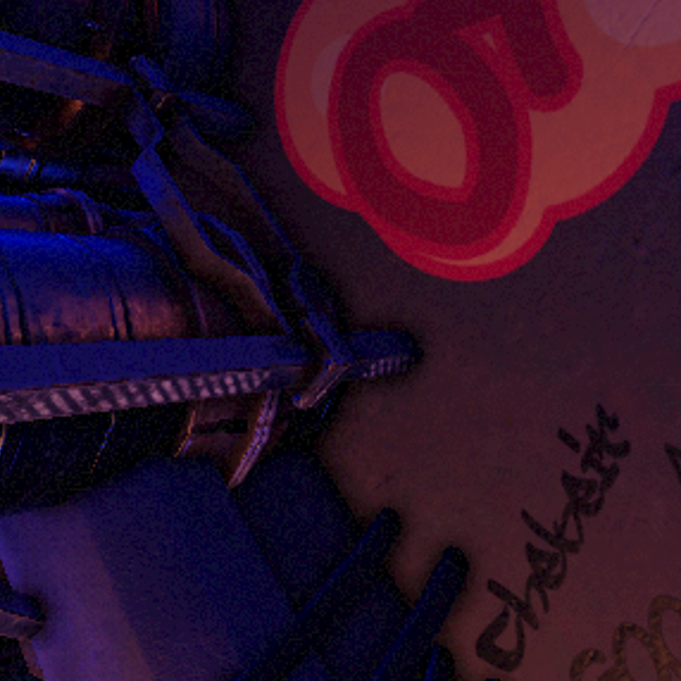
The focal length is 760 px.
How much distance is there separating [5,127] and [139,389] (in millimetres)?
2971

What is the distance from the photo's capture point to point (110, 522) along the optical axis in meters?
3.95

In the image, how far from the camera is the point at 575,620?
4.15 m

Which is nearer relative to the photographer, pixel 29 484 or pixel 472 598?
pixel 29 484

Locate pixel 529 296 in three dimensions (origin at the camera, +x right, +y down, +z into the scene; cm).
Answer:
(109, -26, 423)

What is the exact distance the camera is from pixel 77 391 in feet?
9.84

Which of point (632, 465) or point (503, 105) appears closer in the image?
point (632, 465)

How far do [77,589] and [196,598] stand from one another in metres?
0.61

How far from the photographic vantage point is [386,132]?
483 cm

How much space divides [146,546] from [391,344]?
1.63 m

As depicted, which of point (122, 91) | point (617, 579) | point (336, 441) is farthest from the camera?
point (336, 441)

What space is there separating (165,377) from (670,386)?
2.42m

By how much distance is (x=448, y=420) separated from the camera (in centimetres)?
461

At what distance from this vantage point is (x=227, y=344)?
143 inches

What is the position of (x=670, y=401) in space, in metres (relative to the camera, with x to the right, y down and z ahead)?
(1.70, 0.31, 3.75)

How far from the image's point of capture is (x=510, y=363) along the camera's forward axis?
433 centimetres

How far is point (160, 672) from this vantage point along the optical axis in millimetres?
3660

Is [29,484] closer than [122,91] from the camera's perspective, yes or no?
Yes

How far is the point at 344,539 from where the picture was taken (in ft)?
16.0

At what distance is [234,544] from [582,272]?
2258mm

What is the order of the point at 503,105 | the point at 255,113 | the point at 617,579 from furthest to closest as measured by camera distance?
1. the point at 255,113
2. the point at 503,105
3. the point at 617,579

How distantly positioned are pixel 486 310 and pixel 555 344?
18.7 inches

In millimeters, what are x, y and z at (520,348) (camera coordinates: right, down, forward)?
(1046, 37, 4284)
